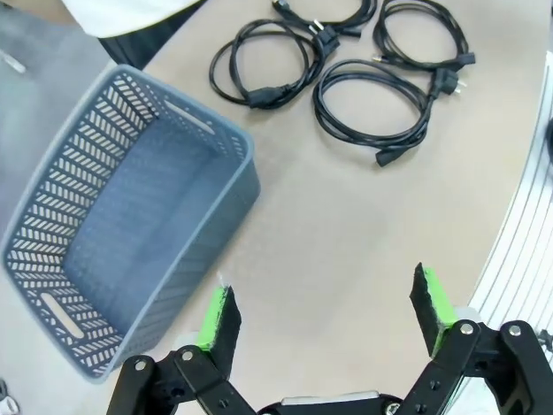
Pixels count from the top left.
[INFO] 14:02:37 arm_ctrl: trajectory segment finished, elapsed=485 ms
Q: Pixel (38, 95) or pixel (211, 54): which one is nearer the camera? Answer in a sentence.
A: Of pixel (38, 95) and pixel (211, 54), the lower depth value goes to pixel (211, 54).
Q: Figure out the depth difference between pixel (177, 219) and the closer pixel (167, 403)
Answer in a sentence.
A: The additional distance from the camera to pixel (177, 219), beyond pixel (167, 403), is 32.4 cm.
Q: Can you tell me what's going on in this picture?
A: A black gripper with green-trimmed fingers hovers over a beige table holding a blue-grey plastic basket and several coiled black power cables.
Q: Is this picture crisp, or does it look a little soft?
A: It looks a little soft, with fine details slightly blurred, though the scene is brightly lit.
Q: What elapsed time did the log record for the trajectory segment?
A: 485 ms
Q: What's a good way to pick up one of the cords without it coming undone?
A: Grip the bundled loops together and lift gently.
